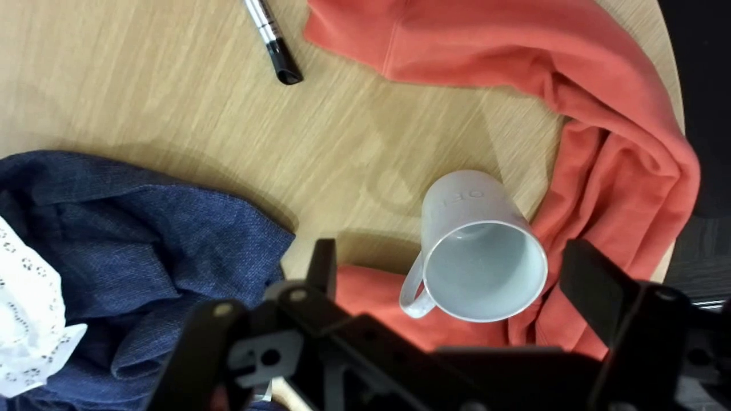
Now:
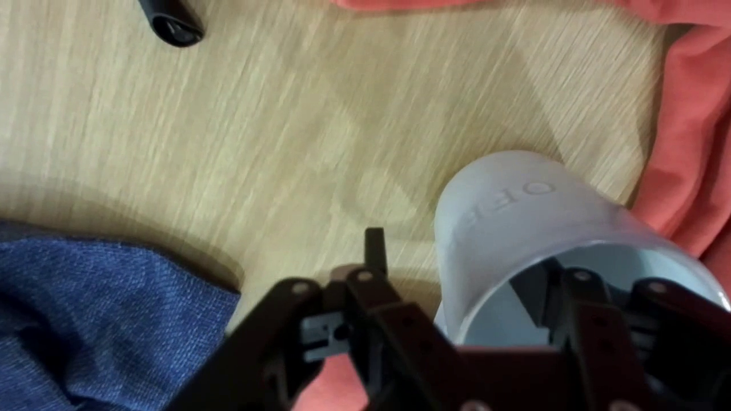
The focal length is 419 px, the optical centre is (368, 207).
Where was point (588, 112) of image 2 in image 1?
[518, 153]
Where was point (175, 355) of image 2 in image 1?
[250, 268]
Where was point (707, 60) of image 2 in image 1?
[583, 135]
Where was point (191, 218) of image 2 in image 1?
[272, 185]
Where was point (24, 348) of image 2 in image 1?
[155, 253]
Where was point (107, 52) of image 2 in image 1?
[242, 80]
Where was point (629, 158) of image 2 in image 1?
[540, 183]
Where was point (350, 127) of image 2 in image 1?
[379, 143]
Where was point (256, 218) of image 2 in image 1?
[313, 190]
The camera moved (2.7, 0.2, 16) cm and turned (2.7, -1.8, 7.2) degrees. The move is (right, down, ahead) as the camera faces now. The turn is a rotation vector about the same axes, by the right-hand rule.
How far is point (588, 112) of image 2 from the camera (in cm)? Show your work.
Match in image 1: (518, 153)
Lens distortion: small
Without the rotation = (518, 153) rotated by (-2.7, 1.8, -7.2) degrees = (525, 153)
Disparity in x = 525 - 588 = -63 px
Pixels from centre = 525 - 368 = 157 px
Depth = (focal length * move right - pixels from centre * move ahead) / disparity = (419 * 2.7 - 157 * 16) / (-63) = (1131.3 - 2512) / (-63) = -1380.7 / (-63) = 21.9 cm
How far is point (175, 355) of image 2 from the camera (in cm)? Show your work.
Match in image 1: (250, 268)
Lens distortion: small
Without the rotation = (250, 268) rotated by (-2.7, 1.8, -7.2) degrees = (273, 301)
Disparity in x = 273 - 175 = 98 px
Pixels from centre = 273 - 368 = -95 px
Depth = (focal length * move right - pixels from centre * move ahead) / disparity = (419 * 2.7 - (-95) * 16) / 98 = (1131.3 - (-1520)) / 98 = 2651.3 / 98 = 27.1 cm
